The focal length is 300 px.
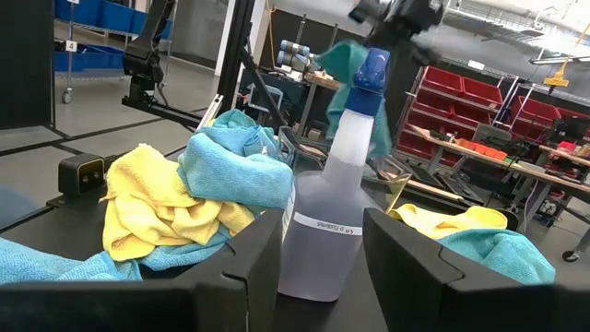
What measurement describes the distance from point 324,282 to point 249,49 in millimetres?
618

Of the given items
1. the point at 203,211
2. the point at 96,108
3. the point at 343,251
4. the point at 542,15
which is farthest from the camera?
the point at 542,15

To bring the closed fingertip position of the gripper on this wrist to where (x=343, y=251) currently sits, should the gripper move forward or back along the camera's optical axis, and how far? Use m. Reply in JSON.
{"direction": "forward", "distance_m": 0.204}

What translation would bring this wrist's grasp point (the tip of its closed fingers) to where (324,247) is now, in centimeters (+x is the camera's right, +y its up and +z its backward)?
(1.7, -6.5, -20.0)

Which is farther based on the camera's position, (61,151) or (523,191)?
(523,191)

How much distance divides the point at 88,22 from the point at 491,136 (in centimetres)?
478.1

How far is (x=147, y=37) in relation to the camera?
0.79 meters

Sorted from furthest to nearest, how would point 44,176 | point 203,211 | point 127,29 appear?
point 127,29, point 44,176, point 203,211

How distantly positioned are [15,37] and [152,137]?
1227 millimetres

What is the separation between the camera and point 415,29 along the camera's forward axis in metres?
0.51

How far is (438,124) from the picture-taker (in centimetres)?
410.1

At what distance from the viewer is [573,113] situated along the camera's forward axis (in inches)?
145.43

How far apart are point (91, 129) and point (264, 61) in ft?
8.66

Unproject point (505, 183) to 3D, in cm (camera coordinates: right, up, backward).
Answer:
(246.6, -18.6, -350.5)

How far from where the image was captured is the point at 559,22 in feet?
14.61

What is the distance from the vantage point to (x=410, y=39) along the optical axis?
21.44 inches

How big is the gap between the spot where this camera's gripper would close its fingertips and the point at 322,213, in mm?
192

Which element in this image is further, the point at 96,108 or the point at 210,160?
the point at 96,108

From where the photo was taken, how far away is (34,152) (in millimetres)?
2116

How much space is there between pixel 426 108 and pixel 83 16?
4353 mm

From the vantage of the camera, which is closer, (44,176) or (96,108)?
(44,176)

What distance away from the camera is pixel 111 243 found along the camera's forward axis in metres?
0.29

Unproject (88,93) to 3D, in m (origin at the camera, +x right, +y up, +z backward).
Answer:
(-2.632, 0.927, -3.730)

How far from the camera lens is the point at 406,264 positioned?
0.07 m

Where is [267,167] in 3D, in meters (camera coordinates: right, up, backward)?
(-0.039, 0.000, -0.396)

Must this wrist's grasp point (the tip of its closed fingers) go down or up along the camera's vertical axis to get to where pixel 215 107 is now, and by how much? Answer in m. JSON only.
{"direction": "up", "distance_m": 0.169}

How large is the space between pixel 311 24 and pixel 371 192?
4.89 meters
